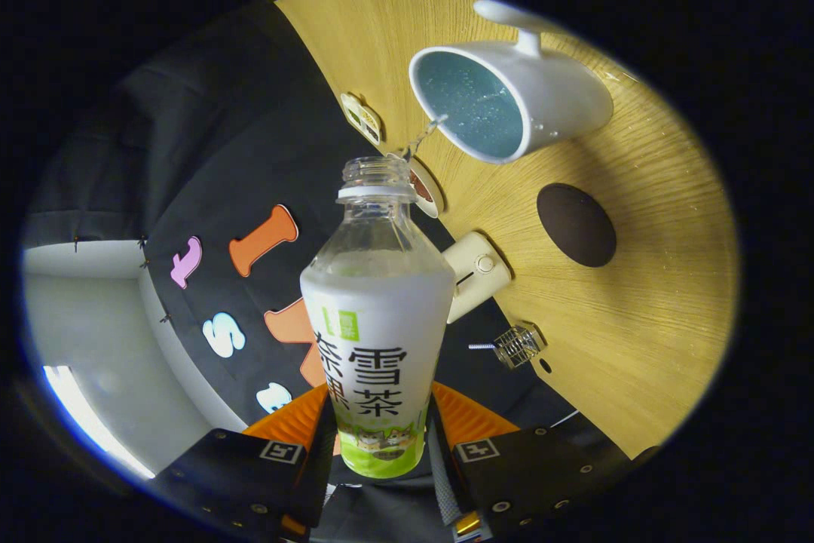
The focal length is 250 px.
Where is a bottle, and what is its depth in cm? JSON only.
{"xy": [379, 276], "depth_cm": 7.4}
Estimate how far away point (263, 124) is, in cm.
69.3
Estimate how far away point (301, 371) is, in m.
0.77
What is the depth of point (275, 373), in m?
0.79
